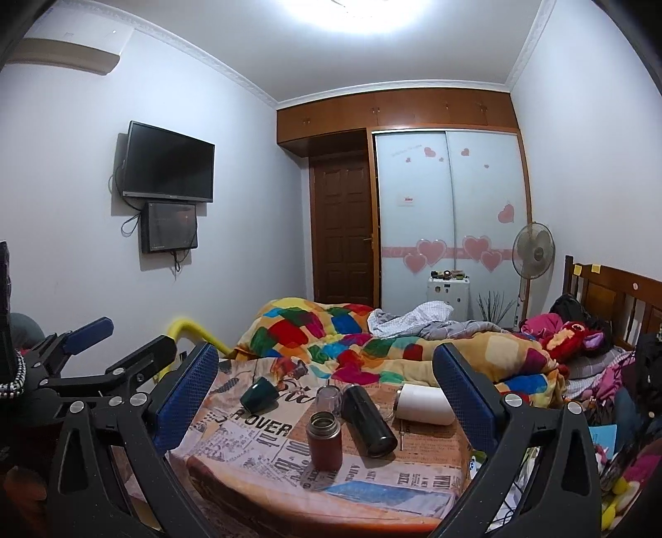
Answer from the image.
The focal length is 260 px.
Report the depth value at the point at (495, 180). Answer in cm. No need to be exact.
185
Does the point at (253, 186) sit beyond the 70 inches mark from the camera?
yes
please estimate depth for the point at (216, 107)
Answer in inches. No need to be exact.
63
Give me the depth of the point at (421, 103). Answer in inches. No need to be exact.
77
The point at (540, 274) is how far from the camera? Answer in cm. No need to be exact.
140
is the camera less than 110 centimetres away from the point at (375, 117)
no
